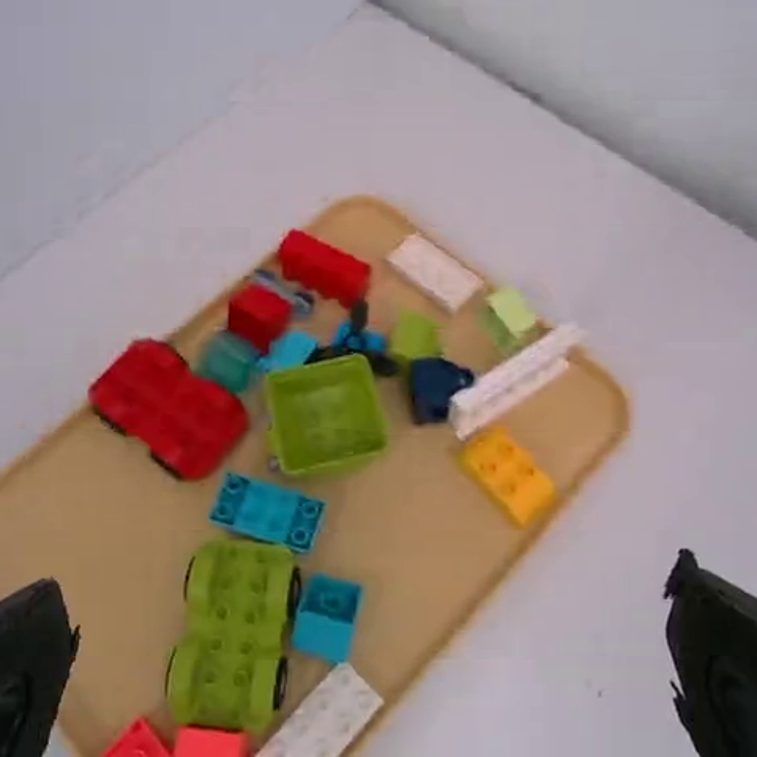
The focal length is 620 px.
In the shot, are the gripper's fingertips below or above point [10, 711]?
Above
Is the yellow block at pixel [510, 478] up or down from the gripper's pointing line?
Down
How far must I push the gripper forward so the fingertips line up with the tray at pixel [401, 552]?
0.220 metres
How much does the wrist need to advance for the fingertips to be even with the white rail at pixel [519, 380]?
0.271 metres
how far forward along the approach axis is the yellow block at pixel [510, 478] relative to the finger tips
0.240 metres
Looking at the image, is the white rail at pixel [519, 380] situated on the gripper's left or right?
Right
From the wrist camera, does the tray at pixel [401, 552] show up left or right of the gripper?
Right
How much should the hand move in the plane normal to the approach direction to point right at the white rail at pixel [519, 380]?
0.093 metres right / 0.092 metres down
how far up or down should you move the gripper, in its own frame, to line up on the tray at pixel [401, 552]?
0.183 metres down
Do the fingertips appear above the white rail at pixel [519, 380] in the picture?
No
